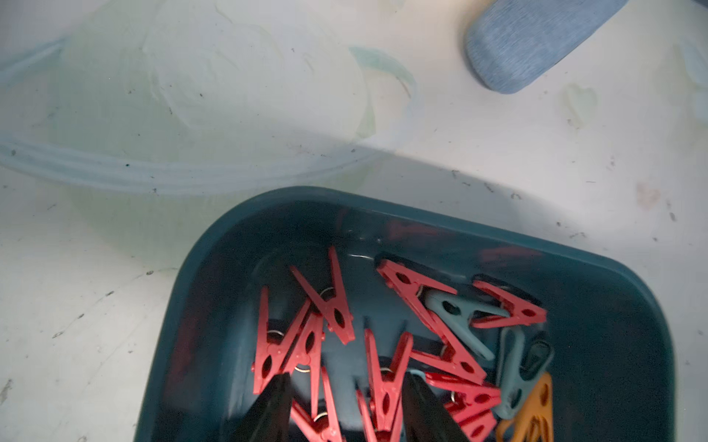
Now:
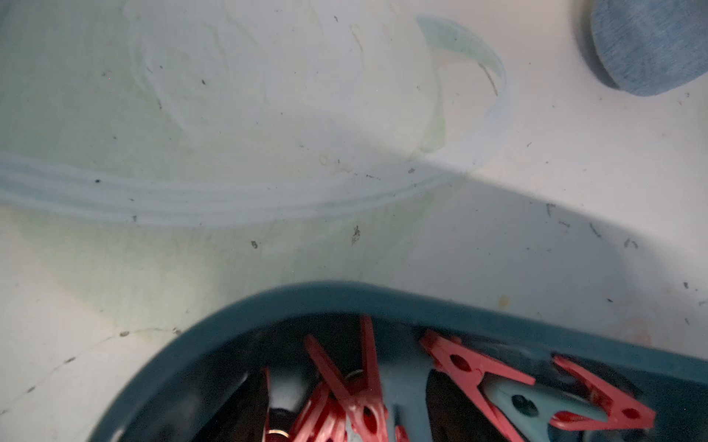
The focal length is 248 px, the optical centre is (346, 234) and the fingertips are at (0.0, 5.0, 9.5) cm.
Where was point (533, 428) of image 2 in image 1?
[457, 323]
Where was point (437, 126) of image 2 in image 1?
[369, 119]
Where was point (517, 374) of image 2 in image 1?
[445, 287]
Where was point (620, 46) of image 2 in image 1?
[483, 62]
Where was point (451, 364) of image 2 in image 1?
[397, 279]
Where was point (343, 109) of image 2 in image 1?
[301, 110]
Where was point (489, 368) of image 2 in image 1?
[423, 281]
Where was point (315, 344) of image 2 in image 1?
[297, 270]
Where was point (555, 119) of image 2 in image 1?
[452, 112]
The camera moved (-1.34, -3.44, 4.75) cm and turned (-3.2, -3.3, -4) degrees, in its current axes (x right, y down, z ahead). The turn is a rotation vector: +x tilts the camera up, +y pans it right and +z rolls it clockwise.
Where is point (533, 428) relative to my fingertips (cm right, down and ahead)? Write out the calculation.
Same point in image 1: (457, 323)
Lens distortion: small
With the camera's turn undone = (457, 323) rotated by (3.2, 3.3, 4) degrees = (466, 318)
Parallax in y = 318 - 428 = -110 px
Pixels from centre = 318 - 234 = 84 px
Depth = (focal length * move down - pixels from centre * move ahead) / parallax = (248 * (-3.44) - 84 * 4.75) / (-110) = (-853.12 - 399) / (-110) = -1252.12 / (-110) = 11.4 cm
Right of the camera: about 8.6 cm
Down from the camera: about 8.3 cm
From the fingertips = (right, down, depth) - fingertips = (8.6, 8.3, 11.4) - (0.0, 5.0, 9.5) = (8.6, 3.3, 1.9) cm
Between the fingers? no
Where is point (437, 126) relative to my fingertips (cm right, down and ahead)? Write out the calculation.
Same point in image 1: (369, 119)
Lens distortion: small
With the camera's turn undone = (369, 119) rotated by (3.2, 3.3, 4) degrees = (393, 103)
Parallax in x = 393 - 437 = -44 px
Pixels from centre = 393 - 346 = 47 px
Depth = (focal length * move right - pixels from centre * move ahead) / parallax = (248 * (-1.34) - 47 * 4.75) / (-44) = (-332.32 - 223.25) / (-44) = -555.57 / (-44) = 12.6 cm
Right of the camera: about 4.6 cm
Down from the camera: about -5.2 cm
From the fingertips = (right, down, depth) - fingertips = (4.6, -5.2, 12.6) - (0.0, 5.0, 9.5) = (4.6, -10.2, 3.1) cm
Between the fingers? no
